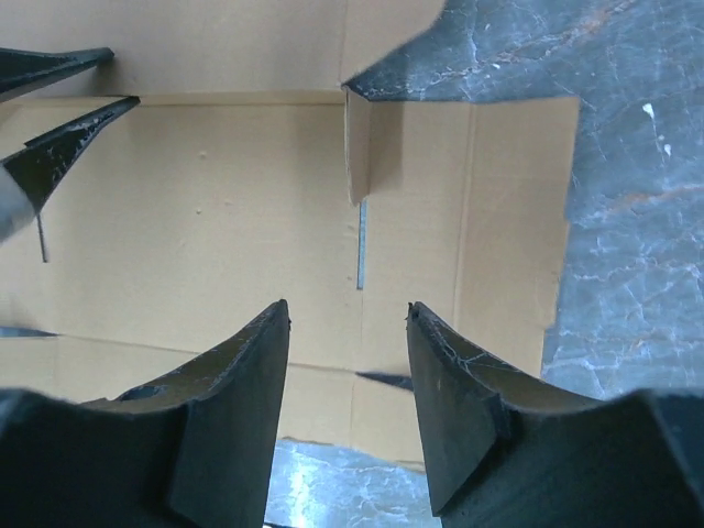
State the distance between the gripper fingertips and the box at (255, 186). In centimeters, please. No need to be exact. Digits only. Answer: 17
